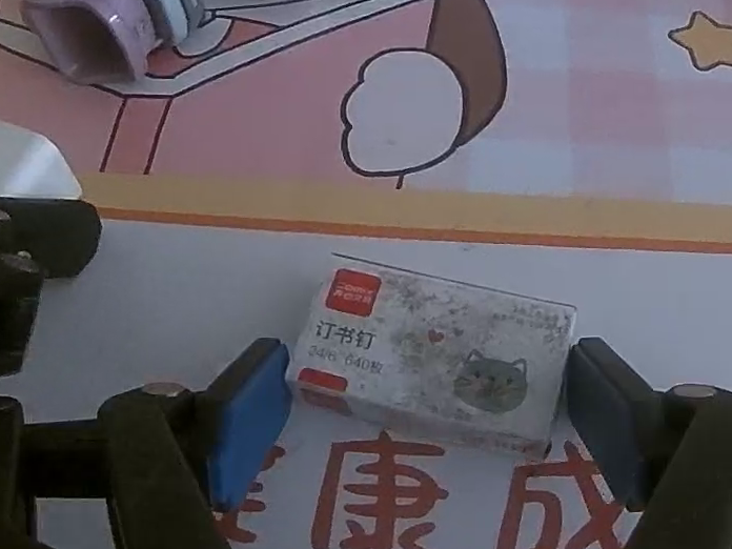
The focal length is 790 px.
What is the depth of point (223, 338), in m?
0.172
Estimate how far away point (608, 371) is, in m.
0.120
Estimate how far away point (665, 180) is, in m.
0.196
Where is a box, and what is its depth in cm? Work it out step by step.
Pixel: (442, 359)
Edges: (413, 432), (447, 280)
Apparent span = √((447 − 413)² + (432 − 280)²) = 156 px
Actual span ≈ 3.0 cm
Distance from the camera = focal length × actual span ÷ apparent span = 790 × 3.0 ÷ 156 = 15.2 cm
